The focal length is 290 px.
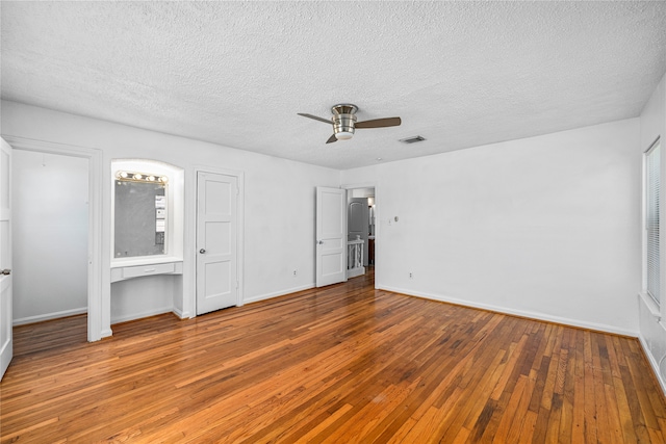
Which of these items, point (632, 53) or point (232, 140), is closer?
point (632, 53)

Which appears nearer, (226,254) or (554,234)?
(554,234)

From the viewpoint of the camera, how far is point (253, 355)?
2969mm

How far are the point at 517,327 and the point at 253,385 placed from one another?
3321 mm

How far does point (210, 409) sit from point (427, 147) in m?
4.21

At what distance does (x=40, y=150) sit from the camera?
302 cm

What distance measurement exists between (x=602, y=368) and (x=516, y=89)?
268 centimetres

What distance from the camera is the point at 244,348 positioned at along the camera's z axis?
312cm

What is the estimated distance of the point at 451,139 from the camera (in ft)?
13.5

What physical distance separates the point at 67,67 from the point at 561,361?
4.99 metres

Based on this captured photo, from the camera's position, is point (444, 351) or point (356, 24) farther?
point (444, 351)

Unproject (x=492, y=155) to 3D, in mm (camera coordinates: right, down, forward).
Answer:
(2402, -1002, 4355)

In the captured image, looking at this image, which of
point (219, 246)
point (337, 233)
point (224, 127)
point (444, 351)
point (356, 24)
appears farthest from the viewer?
point (337, 233)

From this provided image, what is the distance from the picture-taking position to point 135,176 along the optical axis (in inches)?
163

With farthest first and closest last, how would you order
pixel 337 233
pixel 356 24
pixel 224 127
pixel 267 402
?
pixel 337 233 > pixel 224 127 > pixel 267 402 > pixel 356 24

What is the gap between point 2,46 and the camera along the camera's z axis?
1.92 m

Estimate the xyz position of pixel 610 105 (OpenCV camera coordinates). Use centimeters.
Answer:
(280, -118, 293)

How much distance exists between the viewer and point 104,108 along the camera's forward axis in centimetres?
300

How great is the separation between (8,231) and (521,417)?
458 centimetres

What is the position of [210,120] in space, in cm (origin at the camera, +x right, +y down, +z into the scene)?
(-141, -118, 334)

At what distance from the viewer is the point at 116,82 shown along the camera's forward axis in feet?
8.02

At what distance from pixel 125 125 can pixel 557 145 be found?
5.49m

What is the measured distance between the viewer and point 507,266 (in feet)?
14.0
